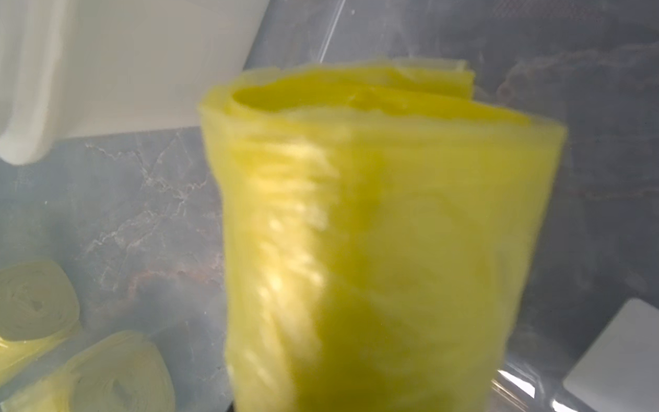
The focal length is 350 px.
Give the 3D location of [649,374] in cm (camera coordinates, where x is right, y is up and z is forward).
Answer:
(8.4, -4.1, 9.1)

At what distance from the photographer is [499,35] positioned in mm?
95

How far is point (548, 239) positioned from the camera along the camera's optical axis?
97 millimetres

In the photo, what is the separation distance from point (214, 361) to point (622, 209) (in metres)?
0.18

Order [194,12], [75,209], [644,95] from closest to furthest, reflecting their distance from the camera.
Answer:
[644,95]
[194,12]
[75,209]

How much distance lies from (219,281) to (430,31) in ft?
0.45

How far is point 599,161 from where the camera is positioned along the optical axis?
0.09m

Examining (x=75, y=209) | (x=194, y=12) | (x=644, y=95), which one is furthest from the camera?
(x=75, y=209)

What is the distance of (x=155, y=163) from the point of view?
0.18 meters

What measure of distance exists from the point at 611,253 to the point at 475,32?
0.07 meters

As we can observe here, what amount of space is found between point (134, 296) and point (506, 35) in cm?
22.2

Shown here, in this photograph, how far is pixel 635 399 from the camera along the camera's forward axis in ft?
0.31

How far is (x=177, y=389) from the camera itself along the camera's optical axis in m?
0.20

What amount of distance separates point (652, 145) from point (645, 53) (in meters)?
0.02

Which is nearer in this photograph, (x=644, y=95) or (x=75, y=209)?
(x=644, y=95)

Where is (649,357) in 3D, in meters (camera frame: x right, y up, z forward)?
(0.084, -0.037, 0.090)

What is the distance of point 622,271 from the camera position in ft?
0.29

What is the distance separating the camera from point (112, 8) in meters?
0.09

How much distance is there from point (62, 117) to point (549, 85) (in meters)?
0.13

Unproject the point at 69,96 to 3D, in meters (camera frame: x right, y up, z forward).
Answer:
(-0.067, 0.026, 0.092)

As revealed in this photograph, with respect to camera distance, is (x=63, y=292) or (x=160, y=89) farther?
(x=63, y=292)

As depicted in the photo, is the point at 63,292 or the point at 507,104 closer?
the point at 507,104

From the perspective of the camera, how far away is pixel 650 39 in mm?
79
